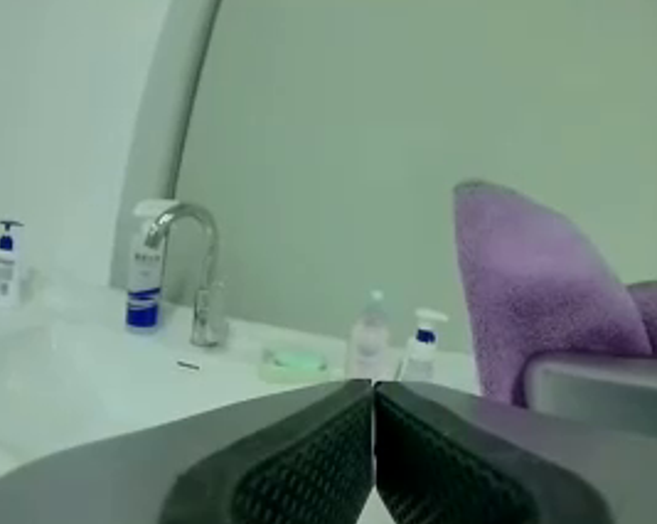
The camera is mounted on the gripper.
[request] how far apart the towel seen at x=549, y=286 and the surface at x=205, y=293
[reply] Roughly 61.1 cm
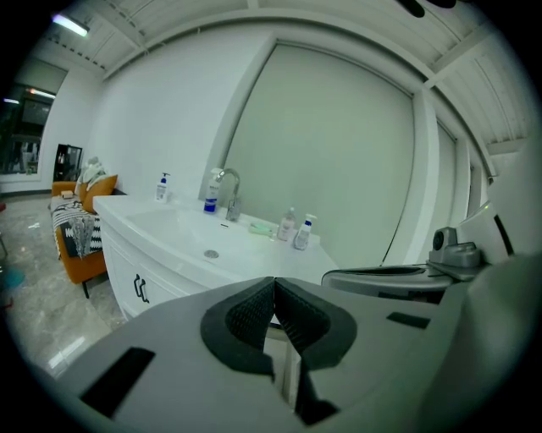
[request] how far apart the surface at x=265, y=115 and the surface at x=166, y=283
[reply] Roughly 110.1 cm
